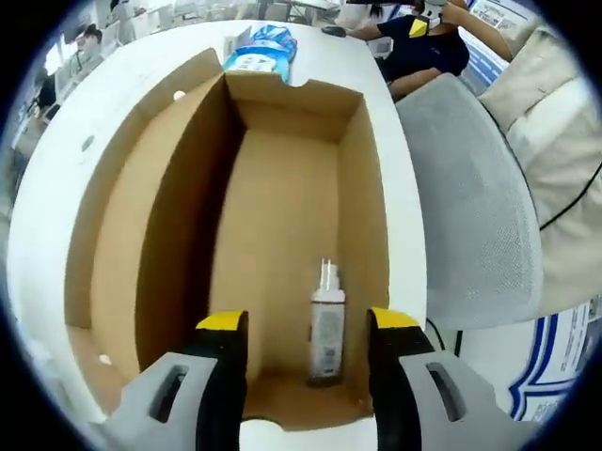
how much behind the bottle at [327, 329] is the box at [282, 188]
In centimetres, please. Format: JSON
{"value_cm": 6.5}
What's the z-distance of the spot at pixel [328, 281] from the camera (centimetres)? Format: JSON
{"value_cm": 16.8}
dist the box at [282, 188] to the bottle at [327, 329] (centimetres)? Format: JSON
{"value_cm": 15.0}
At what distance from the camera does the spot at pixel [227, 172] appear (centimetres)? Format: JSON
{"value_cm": 20.6}
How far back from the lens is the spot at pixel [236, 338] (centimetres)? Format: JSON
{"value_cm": 7.4}
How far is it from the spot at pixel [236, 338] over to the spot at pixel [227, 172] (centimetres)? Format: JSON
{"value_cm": 18.1}
